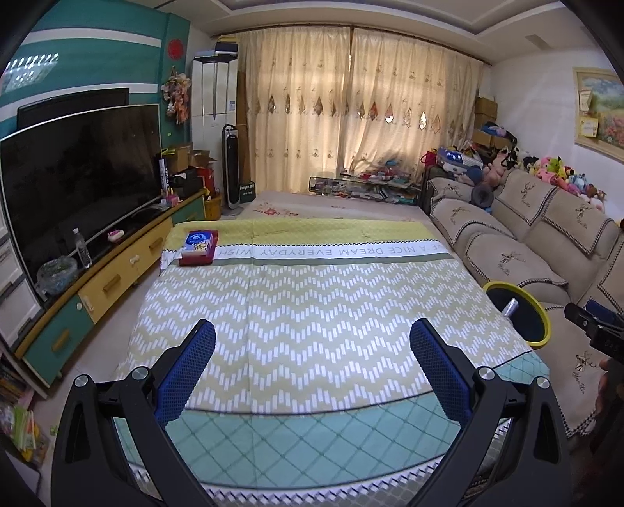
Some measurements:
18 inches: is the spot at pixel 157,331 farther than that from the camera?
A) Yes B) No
B
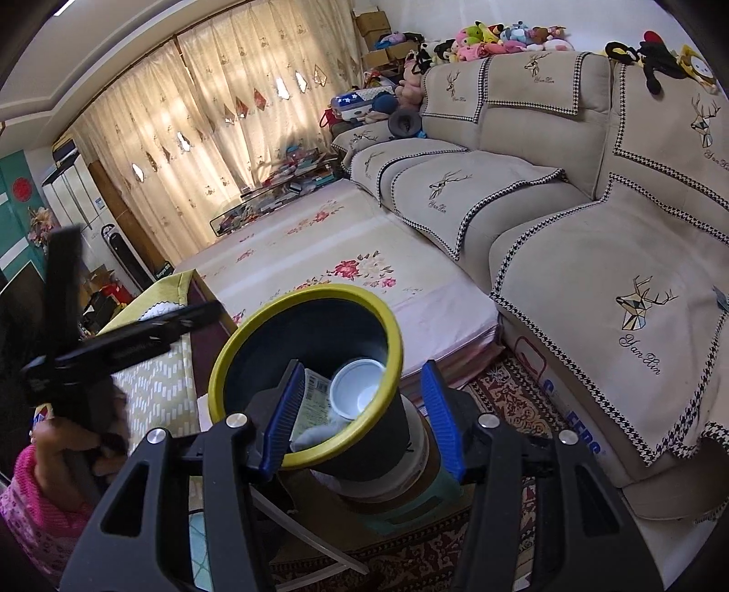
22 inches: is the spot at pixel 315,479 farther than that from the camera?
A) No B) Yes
B
